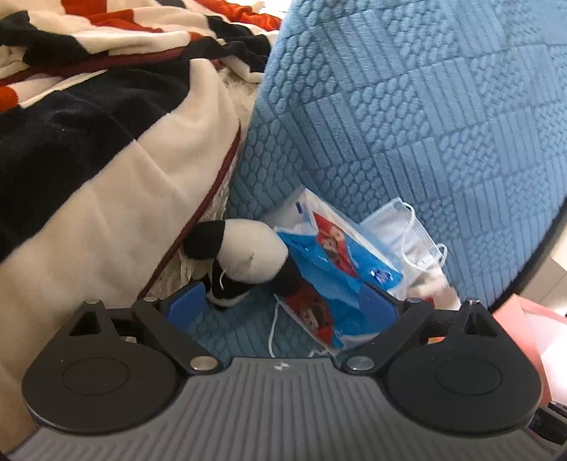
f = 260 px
(1) From the blue printed plastic bag located at (337, 270), how far is the black-and-white plush toy located at (248, 259)?
Solution: Roughly 3.0 inches.
(2) Work out which of the blue backrest located at (425, 124) and the surface at (385, 232) is closer to the camera.
Solution: The blue backrest located at (425, 124).
(3) I'd like the distance from the camera to the blue printed plastic bag located at (337, 270).
Solution: Roughly 9.0 inches.
(4) How far from the camera would you say the black-and-white plush toy located at (248, 259) is?
Solution: Roughly 8.1 inches.
(5) Say which is more distant from the camera: the surface at (278, 108) or the surface at (485, 342).
Solution: The surface at (278, 108).
(6) From the camera's viewpoint, is the surface at (422, 305) closer in than the surface at (471, 339)?
Solution: No.
